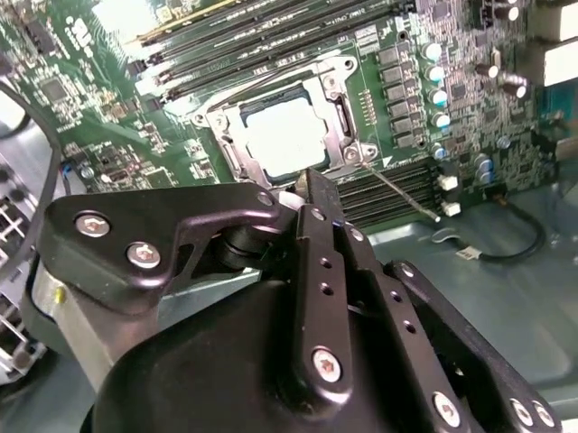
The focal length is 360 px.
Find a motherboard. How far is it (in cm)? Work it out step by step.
Pixel: (163, 94)
Edge pixels: (42, 114), (538, 114)
Size in the image = 538 - 42 = 496 px
Physical size ≈ 30.7 cm
Depth = focal length × physical size / size in the image = 360 × 30.7 / 496 = 22.3 cm
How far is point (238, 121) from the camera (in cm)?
21.5
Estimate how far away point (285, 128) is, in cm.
21.6
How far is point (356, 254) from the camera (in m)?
0.115
